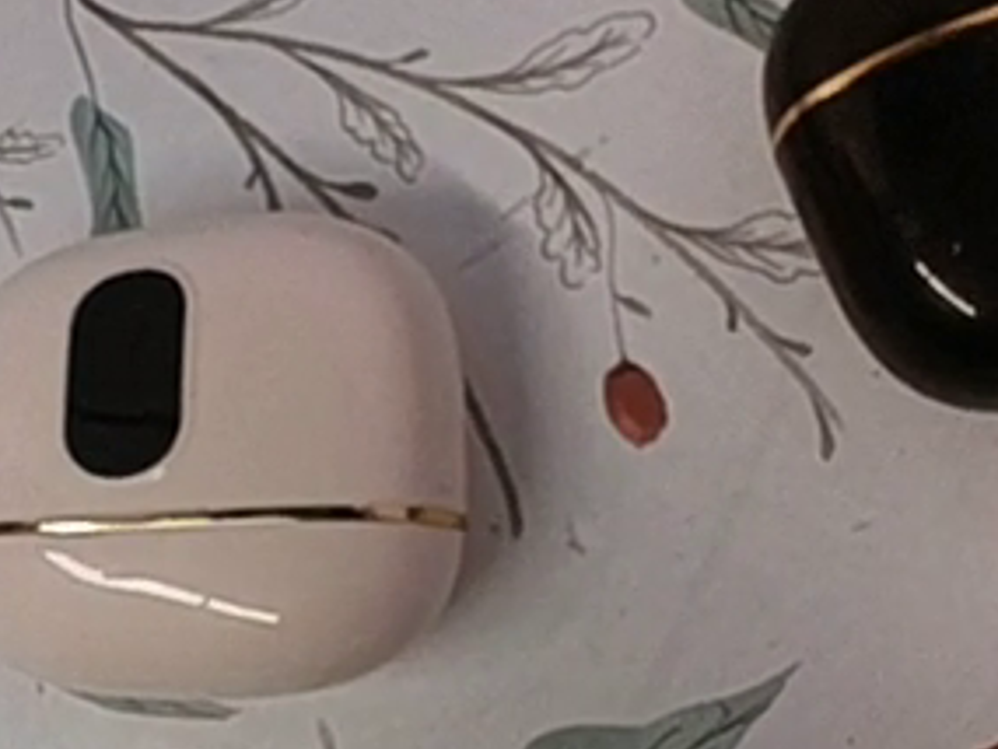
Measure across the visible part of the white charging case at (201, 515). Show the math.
Actual size ≈ 4.2 cm
Opposite edges: (201, 229), (201, 694)
Size in the image = 694 - 229 = 465 px
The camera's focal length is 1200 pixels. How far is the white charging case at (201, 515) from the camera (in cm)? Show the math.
Distance = focal length × actual size / size in the image = 1200 × 4.2 / 465 = 10.8 cm
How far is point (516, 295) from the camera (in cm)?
11.8
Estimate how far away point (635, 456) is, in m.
0.112
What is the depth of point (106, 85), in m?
0.137
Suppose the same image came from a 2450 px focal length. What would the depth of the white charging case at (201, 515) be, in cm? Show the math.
Distance = focal length × actual size / size in the image = 2450 × 4.2 / 465 = 22.1 cm
